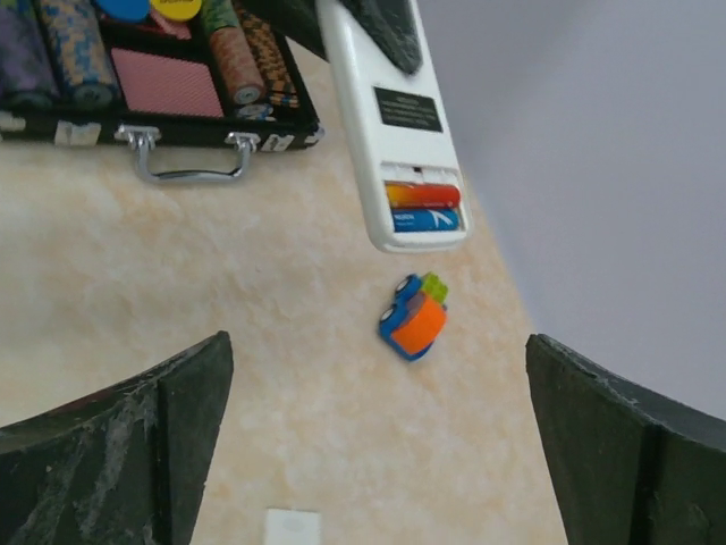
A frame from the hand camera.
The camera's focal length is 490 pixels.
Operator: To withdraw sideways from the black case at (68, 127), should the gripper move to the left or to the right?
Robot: right
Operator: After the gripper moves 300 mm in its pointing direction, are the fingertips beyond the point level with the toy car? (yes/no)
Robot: yes
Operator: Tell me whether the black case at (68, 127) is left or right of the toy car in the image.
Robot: left
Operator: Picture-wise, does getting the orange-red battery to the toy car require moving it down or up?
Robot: down
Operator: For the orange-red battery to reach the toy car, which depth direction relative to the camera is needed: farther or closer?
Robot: farther
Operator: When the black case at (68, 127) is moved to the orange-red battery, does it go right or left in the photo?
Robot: right
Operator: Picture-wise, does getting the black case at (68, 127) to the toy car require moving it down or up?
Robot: down
